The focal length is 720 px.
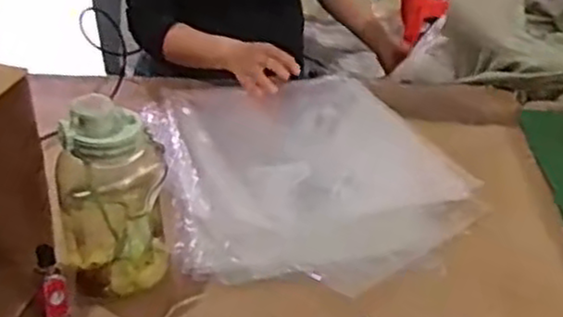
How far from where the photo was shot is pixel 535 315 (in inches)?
29.02

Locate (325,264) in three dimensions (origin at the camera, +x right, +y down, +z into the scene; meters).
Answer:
(0.050, 0.120, 0.811)

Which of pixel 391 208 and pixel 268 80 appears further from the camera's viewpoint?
pixel 268 80

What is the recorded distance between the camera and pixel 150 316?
79.0 cm

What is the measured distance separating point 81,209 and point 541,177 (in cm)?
62.0

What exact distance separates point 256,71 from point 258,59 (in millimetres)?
20

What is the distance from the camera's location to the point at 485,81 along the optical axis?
1.26m

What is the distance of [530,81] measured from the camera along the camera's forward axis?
1213 millimetres

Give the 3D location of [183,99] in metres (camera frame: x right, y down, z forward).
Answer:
(-0.149, -0.089, 1.112)

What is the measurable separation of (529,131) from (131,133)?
658mm

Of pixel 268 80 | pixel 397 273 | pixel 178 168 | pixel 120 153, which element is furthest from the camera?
pixel 268 80

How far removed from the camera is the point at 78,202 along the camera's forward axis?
768mm

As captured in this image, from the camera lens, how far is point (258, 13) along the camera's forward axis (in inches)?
51.47

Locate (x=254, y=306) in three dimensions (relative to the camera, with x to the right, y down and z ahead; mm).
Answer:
(-29, 158, 765)

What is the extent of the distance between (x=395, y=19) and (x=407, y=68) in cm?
145.1

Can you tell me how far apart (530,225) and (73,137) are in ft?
1.88

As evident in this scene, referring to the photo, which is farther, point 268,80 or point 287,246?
point 268,80

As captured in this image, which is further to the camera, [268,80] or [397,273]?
[268,80]

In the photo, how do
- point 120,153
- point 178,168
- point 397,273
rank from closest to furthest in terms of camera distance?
point 120,153 → point 397,273 → point 178,168

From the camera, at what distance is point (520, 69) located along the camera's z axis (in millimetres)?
1228

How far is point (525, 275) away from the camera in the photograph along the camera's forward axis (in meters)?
0.70

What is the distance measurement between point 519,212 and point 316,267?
308 mm

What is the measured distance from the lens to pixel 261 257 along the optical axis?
2.700ft
